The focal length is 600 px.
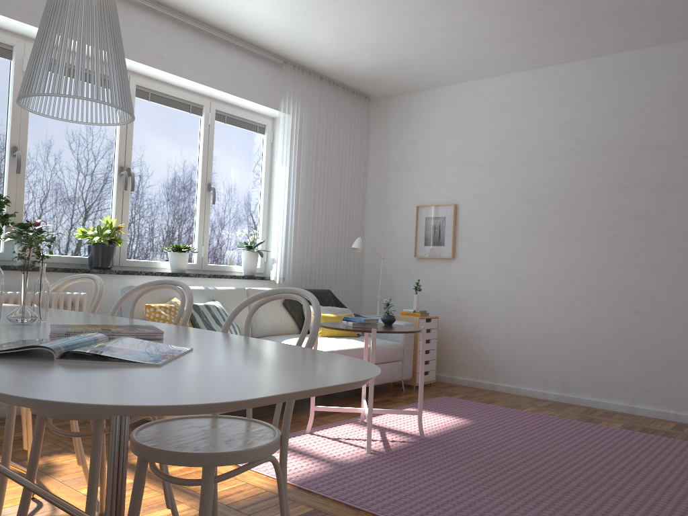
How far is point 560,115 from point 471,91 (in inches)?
36.9

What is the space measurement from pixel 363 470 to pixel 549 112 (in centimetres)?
370

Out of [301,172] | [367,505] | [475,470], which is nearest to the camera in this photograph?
[367,505]

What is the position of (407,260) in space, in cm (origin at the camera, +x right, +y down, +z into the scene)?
(65, -8, 609)

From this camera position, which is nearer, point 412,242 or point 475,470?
point 475,470

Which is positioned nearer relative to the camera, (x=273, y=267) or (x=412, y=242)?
(x=273, y=267)

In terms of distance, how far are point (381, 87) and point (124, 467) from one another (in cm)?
528

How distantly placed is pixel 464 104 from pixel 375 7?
69.6 inches

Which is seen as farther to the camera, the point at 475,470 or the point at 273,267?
the point at 273,267

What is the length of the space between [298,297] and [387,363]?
3171 mm

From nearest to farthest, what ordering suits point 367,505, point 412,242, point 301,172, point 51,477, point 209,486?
point 209,486
point 367,505
point 51,477
point 301,172
point 412,242

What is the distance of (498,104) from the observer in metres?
5.53

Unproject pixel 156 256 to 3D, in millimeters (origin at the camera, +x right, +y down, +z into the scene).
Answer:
(-1504, -97, 4772)

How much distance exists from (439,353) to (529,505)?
10.6 feet

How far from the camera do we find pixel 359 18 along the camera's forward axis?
4465 mm

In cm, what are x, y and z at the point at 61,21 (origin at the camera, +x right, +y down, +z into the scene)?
(-72, -62, 151)

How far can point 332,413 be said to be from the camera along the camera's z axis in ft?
13.8

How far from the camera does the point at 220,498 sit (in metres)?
2.52

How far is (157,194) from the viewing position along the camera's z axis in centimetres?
476

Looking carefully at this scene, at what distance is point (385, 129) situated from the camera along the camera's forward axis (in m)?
6.33

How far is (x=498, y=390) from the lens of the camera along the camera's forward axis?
539 centimetres

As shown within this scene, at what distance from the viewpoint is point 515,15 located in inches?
169

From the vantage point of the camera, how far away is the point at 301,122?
5538 mm
